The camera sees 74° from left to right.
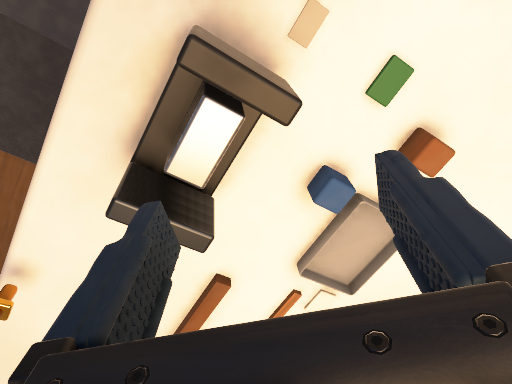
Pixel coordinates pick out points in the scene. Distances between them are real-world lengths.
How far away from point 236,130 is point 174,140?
8.8 cm

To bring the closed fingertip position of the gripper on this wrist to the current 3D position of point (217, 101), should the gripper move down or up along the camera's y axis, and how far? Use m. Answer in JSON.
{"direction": "up", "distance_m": 0.096}

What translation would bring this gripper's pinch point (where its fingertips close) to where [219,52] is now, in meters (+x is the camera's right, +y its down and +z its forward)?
(-0.038, -0.125, 0.135)

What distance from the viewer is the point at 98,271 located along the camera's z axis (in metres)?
0.113

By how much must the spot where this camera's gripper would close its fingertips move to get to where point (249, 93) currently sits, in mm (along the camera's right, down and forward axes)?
(-12, -95, 154)

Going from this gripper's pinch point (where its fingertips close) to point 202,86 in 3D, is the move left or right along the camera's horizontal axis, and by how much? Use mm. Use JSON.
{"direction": "left", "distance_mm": 65}

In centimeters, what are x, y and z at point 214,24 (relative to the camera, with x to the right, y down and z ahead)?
(-5.0, -20.4, 41.0)

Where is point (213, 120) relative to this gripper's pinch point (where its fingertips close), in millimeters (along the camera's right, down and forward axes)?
(-50, -78, 189)

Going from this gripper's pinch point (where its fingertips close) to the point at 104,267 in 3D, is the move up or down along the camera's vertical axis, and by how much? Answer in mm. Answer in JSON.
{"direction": "down", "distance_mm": 20}

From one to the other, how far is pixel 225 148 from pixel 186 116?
68mm

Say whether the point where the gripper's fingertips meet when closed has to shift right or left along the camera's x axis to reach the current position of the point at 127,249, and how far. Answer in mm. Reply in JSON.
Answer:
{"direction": "left", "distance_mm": 53}

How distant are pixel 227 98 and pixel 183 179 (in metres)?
0.101

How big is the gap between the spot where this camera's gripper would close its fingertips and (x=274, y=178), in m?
0.378

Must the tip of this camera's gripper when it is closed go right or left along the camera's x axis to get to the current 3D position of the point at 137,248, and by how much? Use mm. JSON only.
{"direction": "left", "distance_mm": 49}

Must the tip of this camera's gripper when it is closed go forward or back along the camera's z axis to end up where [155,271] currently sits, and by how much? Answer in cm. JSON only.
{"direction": "back", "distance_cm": 2.1}

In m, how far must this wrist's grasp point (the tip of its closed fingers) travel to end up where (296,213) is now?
0.421

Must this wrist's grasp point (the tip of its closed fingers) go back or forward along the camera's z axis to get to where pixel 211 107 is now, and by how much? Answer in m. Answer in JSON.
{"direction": "forward", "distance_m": 0.182}

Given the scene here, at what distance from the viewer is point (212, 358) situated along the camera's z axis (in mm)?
61

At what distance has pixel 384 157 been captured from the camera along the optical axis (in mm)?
135

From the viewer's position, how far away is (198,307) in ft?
2.065
